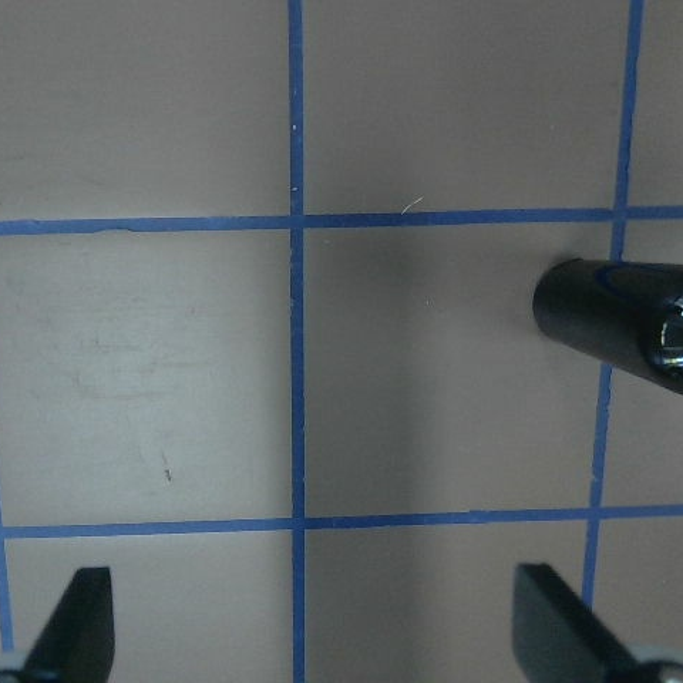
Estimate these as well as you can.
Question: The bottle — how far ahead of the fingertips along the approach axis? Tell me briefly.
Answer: 206 mm or so.

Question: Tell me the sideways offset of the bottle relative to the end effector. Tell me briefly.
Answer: 197 mm to the right or so.

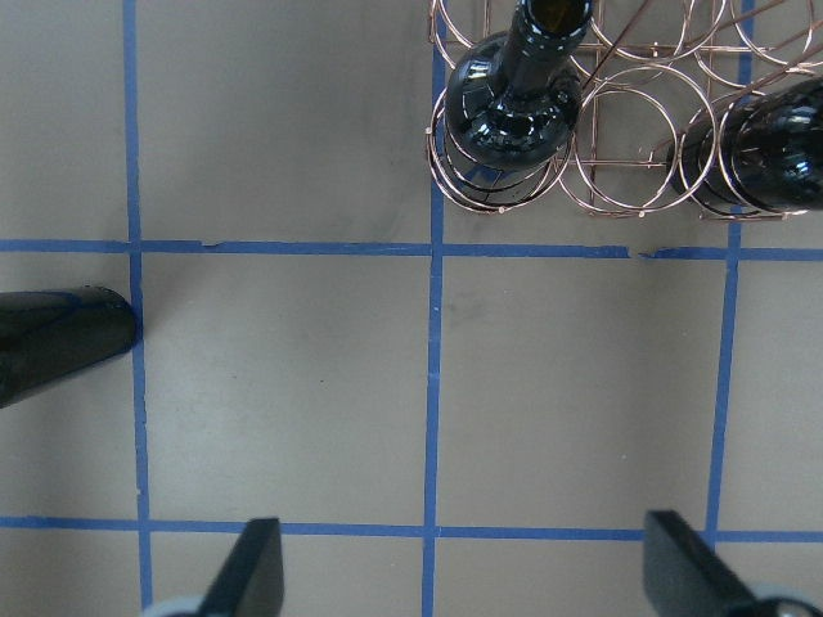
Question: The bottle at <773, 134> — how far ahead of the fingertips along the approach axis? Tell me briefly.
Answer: 163 mm or so.

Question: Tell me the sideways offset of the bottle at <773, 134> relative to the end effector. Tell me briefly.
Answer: 176 mm to the right or so.

